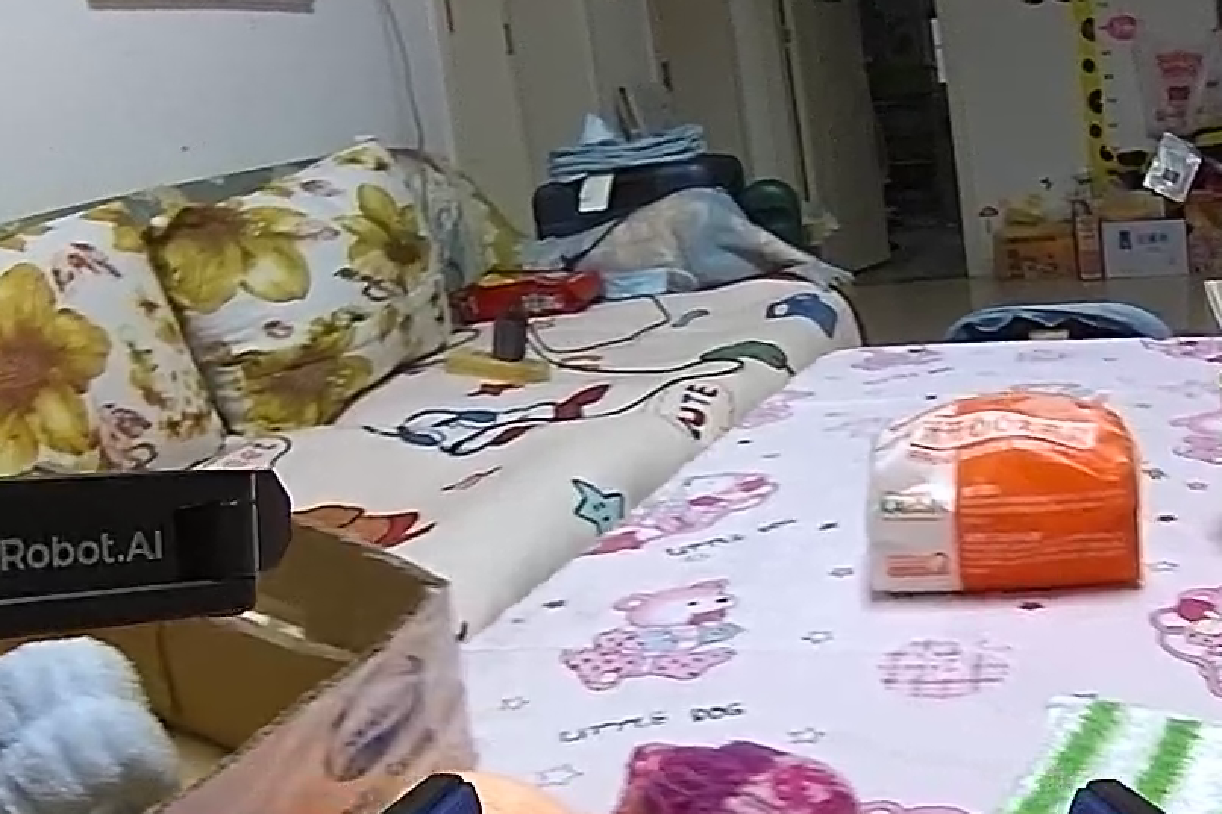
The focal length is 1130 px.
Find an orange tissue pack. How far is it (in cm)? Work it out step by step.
Position in the image: (1004, 490)
Edges: (870, 494), (1140, 488)
Size in pixels = √((1140 - 870)² + (494 - 488)²) = 270 px
Actual size ≈ 10.8 cm
Distance from the camera = focal length · actual size / size in pixels = 1130 · 10.8 / 270 = 45.2 cm
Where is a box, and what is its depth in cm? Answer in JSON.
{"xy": [305, 710], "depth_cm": 22.7}
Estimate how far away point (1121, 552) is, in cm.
43.0
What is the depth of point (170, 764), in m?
0.232
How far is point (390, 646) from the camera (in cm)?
25.6
